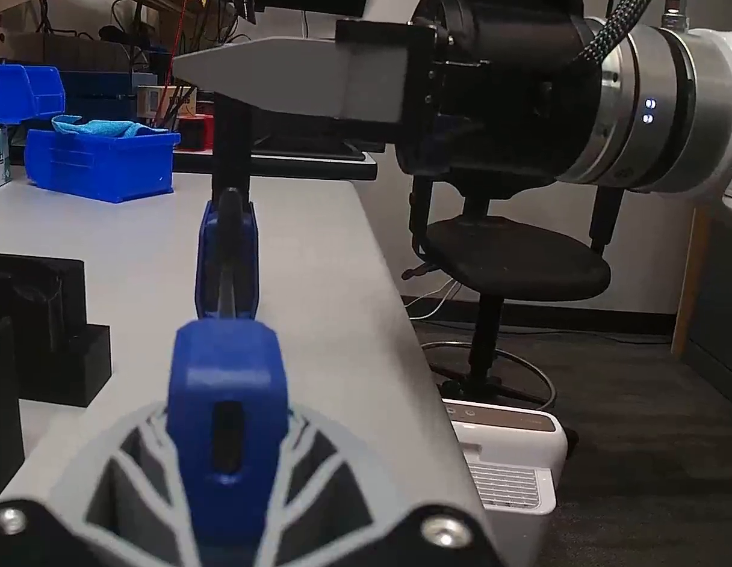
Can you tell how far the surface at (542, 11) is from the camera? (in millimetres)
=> 243
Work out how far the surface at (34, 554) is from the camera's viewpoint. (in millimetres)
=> 63
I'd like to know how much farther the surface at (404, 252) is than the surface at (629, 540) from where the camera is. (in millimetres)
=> 1277
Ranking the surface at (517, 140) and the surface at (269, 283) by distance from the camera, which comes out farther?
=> surface at (269, 283)
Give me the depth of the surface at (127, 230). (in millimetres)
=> 521
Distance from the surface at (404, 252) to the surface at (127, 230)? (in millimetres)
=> 2335
